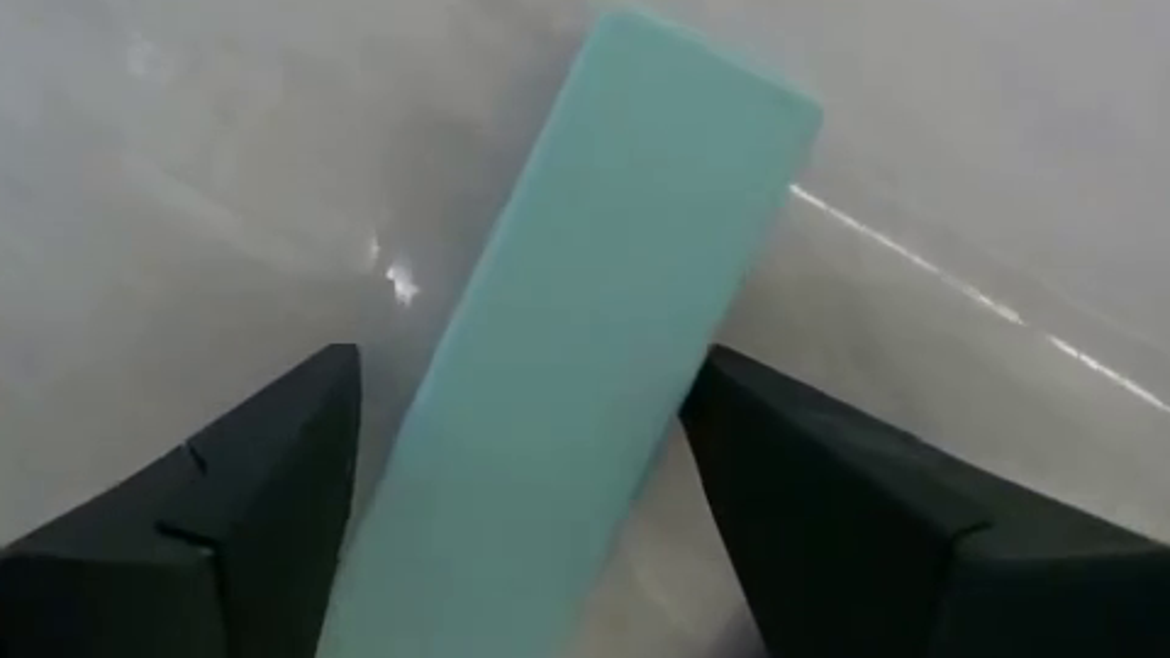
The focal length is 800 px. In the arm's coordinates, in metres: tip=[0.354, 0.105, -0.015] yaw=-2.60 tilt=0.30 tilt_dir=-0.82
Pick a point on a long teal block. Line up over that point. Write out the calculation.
Long teal block: at (608, 330)
Going straight down, the gripper lands at: (545, 382)
Error right in the picture ≈ 0.007 m
Error up in the picture ≈ 0.011 m
Picture right, in the arm's axes = (cos(yaw), sin(yaw)) = (cos(-2.60), sin(-2.60)) = (-0.857, -0.516)
Picture up, in the arm's axes = (-sin(yaw), cos(yaw)) = (0.516, -0.857)
Move = error right * picture right + error up * picture up = 0.007 * (-0.857, -0.516) + 0.011 * (0.516, -0.857) = (0.000, -0.013) m
Target = tip + move = (0.354, 0.105) + (0.000, -0.013) = (0.354, 0.092) m
Distance to move = sqrt(0.000^2 + (-0.013)^2) = 0.013 m
Already lined up (within 0.02 m)? 0.013 < 0.02, so yes
